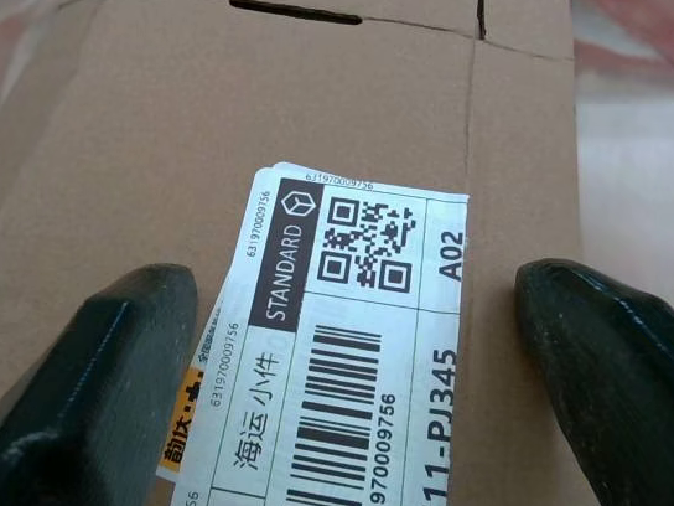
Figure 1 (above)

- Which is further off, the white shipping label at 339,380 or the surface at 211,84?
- My answer is the surface at 211,84.
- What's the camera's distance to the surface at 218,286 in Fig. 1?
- 10.3 cm from the camera.
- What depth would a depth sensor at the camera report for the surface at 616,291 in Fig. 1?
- The surface at 616,291 in Fig. 1 sits about 7.4 cm away.
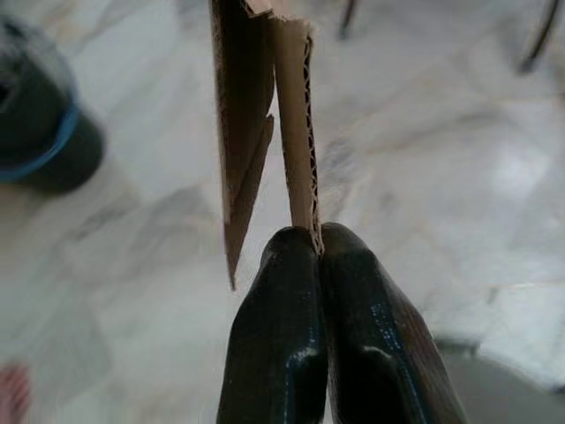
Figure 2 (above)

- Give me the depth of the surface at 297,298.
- Around 6.1 cm.
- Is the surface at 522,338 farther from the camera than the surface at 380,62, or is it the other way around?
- The surface at 380,62, by depth.
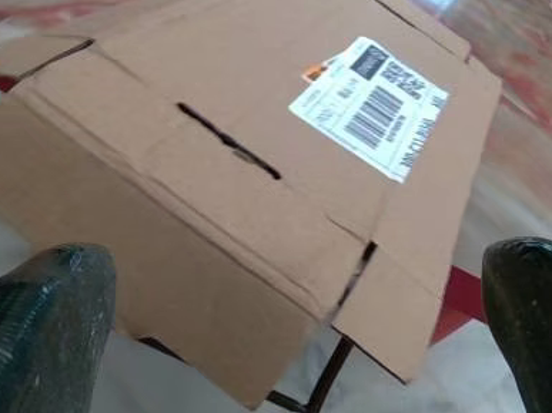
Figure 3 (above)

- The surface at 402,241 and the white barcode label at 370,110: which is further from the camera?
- The white barcode label at 370,110 is more distant.
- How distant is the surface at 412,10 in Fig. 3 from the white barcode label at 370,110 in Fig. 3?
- 15.2 cm
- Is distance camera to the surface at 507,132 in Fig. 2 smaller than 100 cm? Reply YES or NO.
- YES
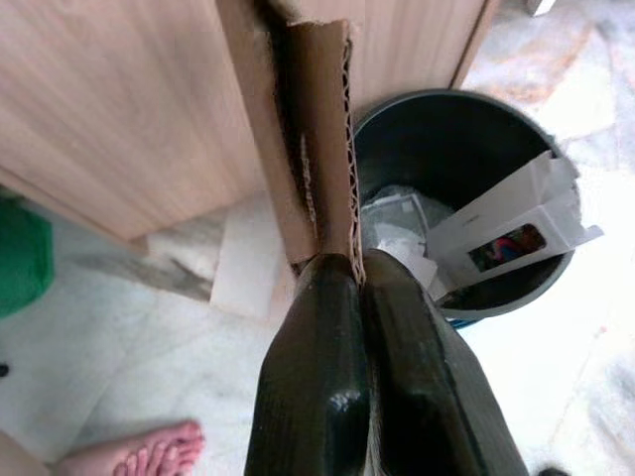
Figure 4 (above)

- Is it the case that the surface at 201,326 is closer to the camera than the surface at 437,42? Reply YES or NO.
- NO
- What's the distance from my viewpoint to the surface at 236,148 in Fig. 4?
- Maybe 60.5 cm.
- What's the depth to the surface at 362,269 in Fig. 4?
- Somewhere near 7.8 cm.
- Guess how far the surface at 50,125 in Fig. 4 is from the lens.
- The depth is 43.0 cm.
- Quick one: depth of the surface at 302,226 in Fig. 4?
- I'd estimate 9.9 cm.
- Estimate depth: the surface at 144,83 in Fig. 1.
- 12.7 cm from the camera.
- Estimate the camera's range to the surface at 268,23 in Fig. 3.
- About 25.4 cm.
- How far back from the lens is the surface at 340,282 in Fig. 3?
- 15.3 cm.
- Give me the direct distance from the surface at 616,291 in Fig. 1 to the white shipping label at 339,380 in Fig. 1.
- Around 4.8 cm.
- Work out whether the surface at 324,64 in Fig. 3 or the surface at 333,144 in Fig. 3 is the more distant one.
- The surface at 324,64 in Fig. 3, it's more distant.
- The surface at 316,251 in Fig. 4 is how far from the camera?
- I'd estimate 9.8 cm.
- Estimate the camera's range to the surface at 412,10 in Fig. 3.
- That's 35.7 cm.
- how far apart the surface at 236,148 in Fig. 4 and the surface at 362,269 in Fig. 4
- About 56.1 cm.
